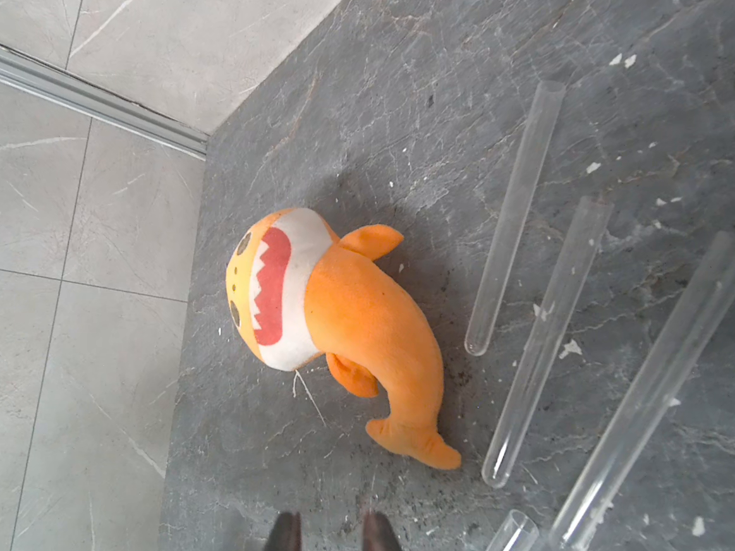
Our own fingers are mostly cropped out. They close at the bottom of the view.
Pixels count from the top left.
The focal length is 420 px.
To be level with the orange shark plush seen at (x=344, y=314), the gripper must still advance 17.3 cm.
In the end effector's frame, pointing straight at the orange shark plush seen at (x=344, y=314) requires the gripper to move down.
